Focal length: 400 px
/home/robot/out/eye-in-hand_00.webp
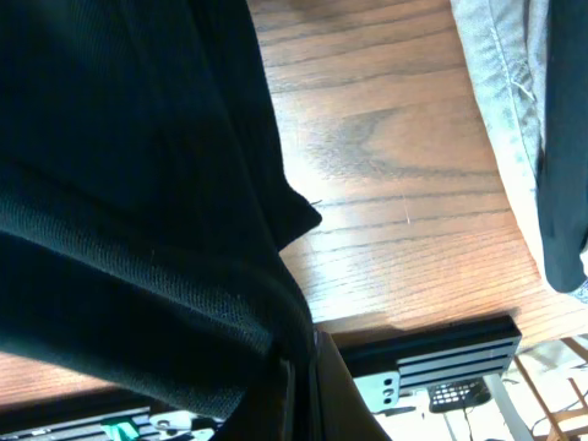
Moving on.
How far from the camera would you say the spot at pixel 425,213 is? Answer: 23.7 cm or so.
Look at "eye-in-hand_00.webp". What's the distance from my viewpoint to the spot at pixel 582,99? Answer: 15.8 cm or so.
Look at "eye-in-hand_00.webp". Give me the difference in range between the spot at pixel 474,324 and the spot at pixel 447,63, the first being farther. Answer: It's 14.7 cm farther away.
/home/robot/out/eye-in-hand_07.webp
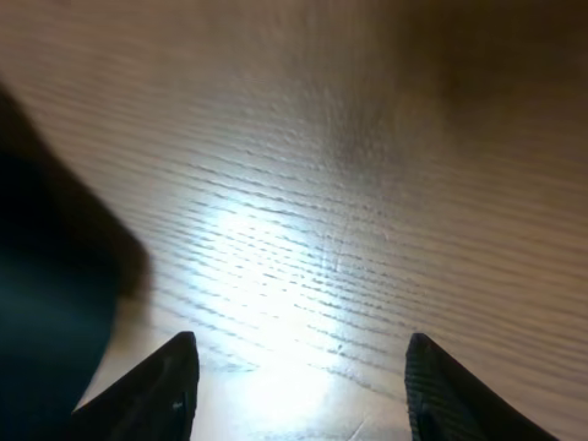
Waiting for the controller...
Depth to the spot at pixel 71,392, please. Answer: Close to 19.3 cm.
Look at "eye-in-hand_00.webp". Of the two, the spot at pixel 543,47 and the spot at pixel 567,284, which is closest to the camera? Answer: Looks like the spot at pixel 543,47.
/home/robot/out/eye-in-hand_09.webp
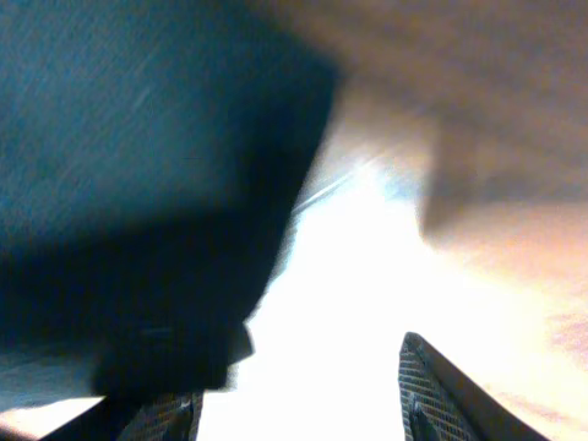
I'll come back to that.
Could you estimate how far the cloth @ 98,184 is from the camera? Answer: Around 12.1 cm.
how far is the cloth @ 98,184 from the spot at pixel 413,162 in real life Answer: Looks like 9.2 cm.
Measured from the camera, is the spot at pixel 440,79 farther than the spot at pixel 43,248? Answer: No.
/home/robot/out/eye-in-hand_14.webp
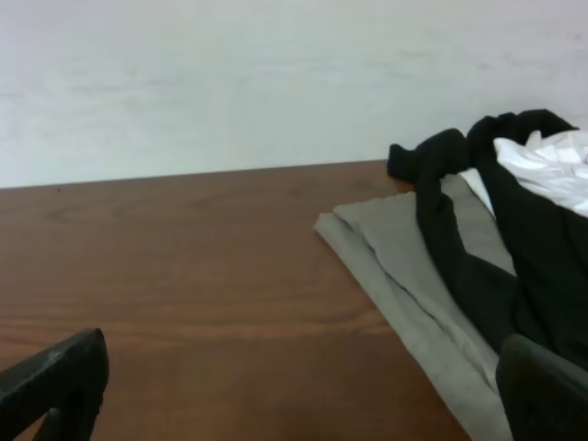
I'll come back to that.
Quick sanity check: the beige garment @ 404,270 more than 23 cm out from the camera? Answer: Yes.
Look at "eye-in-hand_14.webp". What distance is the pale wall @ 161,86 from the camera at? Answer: It's roughly 55.4 cm from the lens.
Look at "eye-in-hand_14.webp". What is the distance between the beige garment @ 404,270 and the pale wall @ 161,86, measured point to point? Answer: Looks like 41.6 cm.
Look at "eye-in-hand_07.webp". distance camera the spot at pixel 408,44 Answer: It's 13.8 cm away.
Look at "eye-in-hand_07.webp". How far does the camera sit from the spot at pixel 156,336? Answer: Estimated at 19.7 cm.
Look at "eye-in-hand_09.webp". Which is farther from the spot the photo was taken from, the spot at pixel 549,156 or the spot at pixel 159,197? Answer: The spot at pixel 159,197 is farther.
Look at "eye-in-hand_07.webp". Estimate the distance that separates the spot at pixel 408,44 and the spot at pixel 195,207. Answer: Estimated: 10.5 cm.
